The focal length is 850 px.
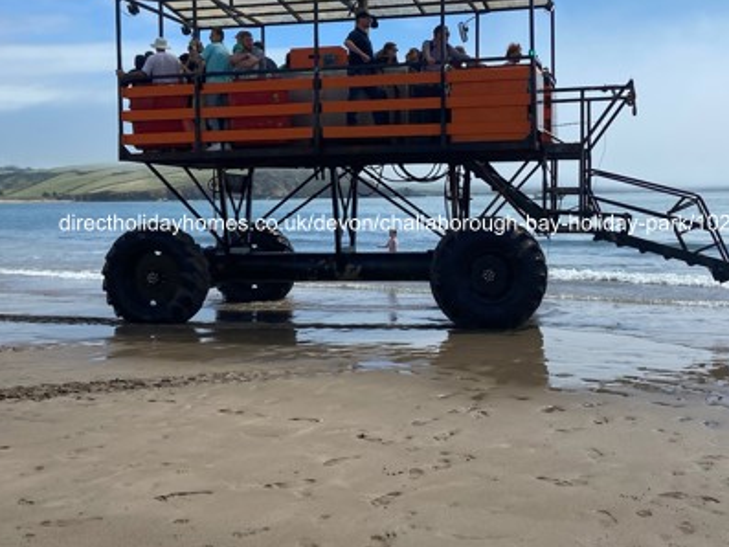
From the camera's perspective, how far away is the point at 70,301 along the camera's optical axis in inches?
626

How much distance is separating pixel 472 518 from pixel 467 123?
6.64 metres

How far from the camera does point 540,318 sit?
12.7 m

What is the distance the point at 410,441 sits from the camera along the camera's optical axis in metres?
5.78

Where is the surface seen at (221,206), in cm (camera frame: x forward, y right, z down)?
(1238, -207, -98)

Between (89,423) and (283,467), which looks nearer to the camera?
(283,467)

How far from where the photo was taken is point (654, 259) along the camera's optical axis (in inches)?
1020

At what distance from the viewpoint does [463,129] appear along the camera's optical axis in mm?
10207

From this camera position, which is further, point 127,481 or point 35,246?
point 35,246

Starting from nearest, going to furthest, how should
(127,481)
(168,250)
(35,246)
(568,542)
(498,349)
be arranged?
(568,542) → (127,481) → (498,349) → (168,250) → (35,246)

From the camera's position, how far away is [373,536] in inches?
163

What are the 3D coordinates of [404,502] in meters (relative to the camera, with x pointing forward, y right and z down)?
(4.60, 0.22, 1.21)

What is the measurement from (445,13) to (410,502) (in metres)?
8.25

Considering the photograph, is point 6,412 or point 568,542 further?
point 6,412

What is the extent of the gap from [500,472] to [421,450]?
25.4 inches

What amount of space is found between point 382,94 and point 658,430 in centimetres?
602

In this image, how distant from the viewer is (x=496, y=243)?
33.8 feet

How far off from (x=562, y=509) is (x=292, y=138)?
721 cm

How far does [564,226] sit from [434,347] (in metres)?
2.75

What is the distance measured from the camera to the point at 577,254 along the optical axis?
28.0 meters

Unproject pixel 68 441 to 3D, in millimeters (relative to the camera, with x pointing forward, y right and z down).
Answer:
(5891, -1982, 1121)

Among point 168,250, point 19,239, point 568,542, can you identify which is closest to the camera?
point 568,542

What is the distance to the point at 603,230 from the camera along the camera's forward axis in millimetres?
11002
